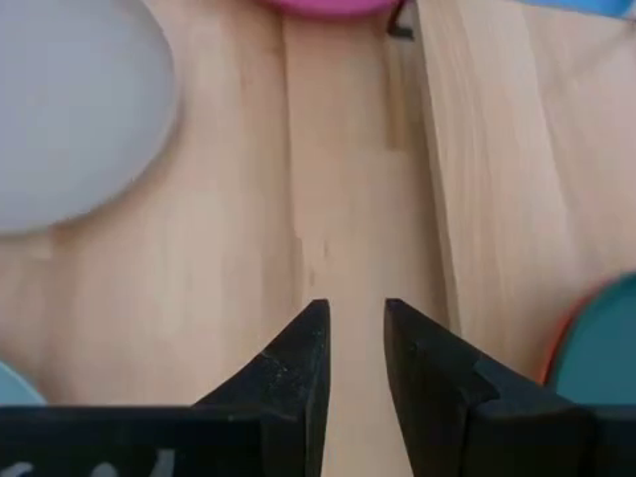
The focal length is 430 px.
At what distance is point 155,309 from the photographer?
0.804 feet

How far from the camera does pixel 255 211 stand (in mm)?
274

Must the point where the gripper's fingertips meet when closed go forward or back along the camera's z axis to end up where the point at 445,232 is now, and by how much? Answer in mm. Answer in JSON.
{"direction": "forward", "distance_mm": 143}

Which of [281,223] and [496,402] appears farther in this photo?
[281,223]

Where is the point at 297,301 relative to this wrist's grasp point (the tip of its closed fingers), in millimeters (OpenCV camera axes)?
(-24, 19, 156)

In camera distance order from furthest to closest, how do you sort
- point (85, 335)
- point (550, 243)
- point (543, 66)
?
point (543, 66) > point (550, 243) > point (85, 335)

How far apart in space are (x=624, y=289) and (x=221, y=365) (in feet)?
0.737

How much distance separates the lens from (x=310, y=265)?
273 millimetres

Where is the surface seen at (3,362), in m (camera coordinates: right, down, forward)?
(-0.162, 0.064, 0.221)

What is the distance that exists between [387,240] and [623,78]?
0.222 meters

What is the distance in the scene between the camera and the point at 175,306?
248 mm

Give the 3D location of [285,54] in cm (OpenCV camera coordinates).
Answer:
(-2.3, -13.2, 31.1)

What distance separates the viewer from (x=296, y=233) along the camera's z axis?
10.88 inches

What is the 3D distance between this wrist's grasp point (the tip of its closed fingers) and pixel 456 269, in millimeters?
151

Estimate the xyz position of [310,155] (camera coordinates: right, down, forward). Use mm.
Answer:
(-5, -56, 294)

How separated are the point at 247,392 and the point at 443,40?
0.289m

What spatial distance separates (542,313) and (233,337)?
7.09 inches

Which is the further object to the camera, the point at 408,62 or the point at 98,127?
the point at 408,62

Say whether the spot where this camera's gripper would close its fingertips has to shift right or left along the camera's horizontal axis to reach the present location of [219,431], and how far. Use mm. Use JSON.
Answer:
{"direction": "left", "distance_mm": 20}

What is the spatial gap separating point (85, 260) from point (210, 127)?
0.364 ft

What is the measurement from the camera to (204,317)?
25.0 centimetres

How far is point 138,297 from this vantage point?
245 millimetres

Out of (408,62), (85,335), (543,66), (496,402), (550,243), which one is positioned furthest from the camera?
(408,62)

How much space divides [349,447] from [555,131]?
24.4cm

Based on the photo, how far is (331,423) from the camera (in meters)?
0.251

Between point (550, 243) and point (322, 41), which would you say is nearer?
point (550, 243)

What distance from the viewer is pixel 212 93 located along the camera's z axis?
0.289 metres
